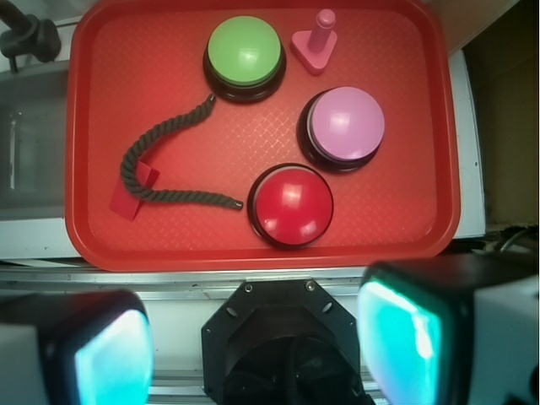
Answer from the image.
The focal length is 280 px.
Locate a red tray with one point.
(170,236)
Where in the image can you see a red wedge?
(126,203)
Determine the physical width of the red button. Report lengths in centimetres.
8.0cm.
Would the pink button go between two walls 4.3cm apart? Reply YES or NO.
NO.
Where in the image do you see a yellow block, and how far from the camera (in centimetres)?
Not visible.
